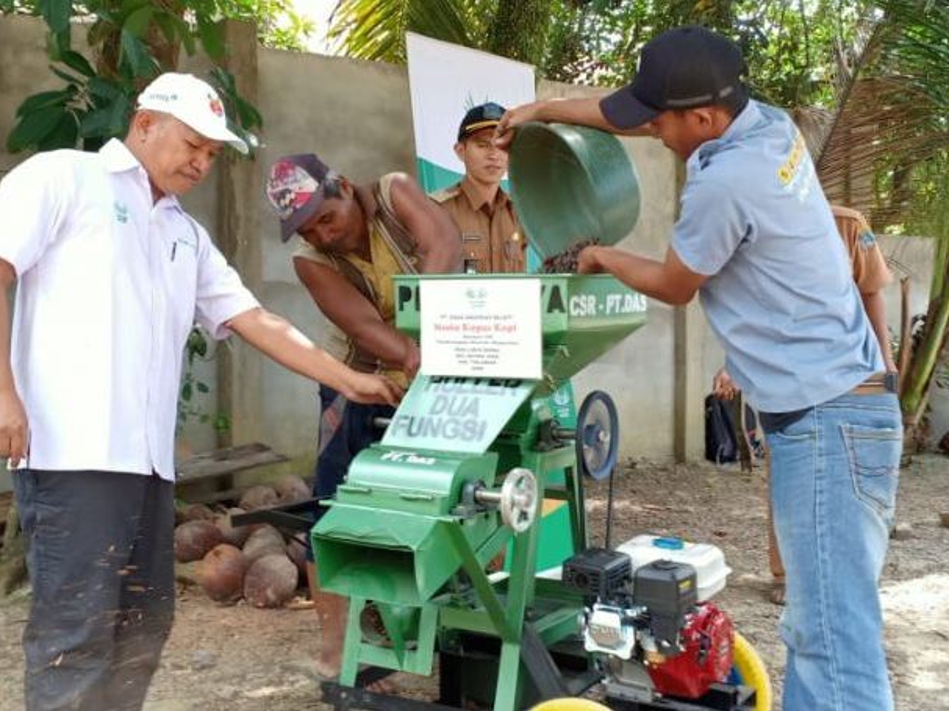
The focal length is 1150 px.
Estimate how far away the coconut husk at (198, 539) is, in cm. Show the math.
Edges: (173, 540), (222, 540)
True span: about 20.2 cm
Apparent span = 222 - 173 = 49 px
Distance = focal length * true span / apparent span = 1150 * 20.2 / 49 = 474.1 cm
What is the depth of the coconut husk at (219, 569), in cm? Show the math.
Edges: (224, 543), (224, 603)
True span: about 23.6 cm
Apparent span = 603 - 543 = 60 px
Distance = focal length * true span / apparent span = 1150 * 23.6 / 60 = 452.3 cm
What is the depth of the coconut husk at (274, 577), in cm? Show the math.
Edges: (243, 581), (299, 581)
True span: about 21.7 cm
Apparent span = 299 - 243 = 56 px
Distance = focal length * true span / apparent span = 1150 * 21.7 / 56 = 445.6 cm
